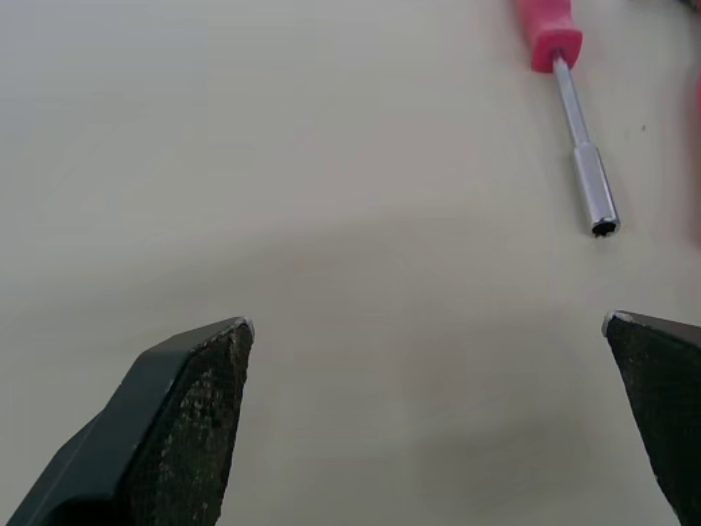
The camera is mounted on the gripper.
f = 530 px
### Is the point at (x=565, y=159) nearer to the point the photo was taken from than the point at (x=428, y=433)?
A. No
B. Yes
A

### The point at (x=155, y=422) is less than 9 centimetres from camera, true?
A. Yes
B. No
A

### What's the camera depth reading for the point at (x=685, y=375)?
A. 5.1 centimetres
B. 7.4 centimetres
B

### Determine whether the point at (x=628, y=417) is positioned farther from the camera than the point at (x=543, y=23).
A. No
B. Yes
A

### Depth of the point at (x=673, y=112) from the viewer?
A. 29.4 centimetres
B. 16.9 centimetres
B

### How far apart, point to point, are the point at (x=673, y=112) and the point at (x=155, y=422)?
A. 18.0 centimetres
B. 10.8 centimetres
A

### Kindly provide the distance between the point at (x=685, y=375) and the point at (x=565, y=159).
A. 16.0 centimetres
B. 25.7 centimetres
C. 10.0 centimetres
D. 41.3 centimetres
C

